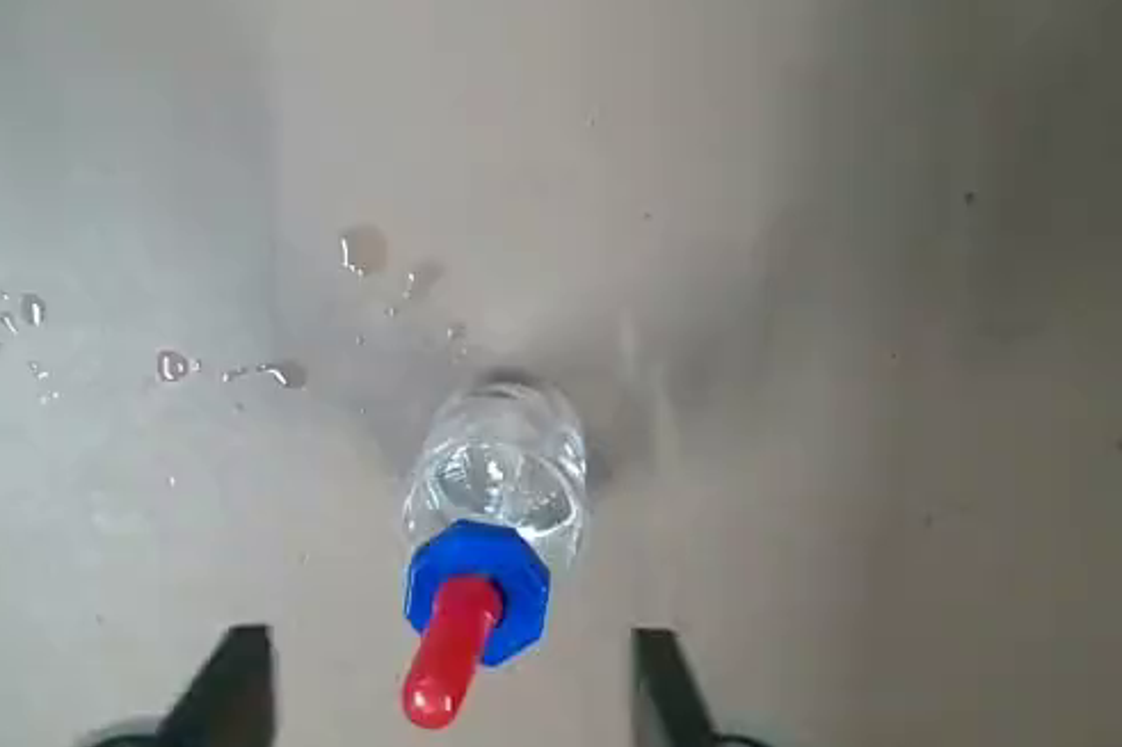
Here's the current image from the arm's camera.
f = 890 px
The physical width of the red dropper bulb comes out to 13 millimetres.
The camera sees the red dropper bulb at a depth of 199 millimetres.
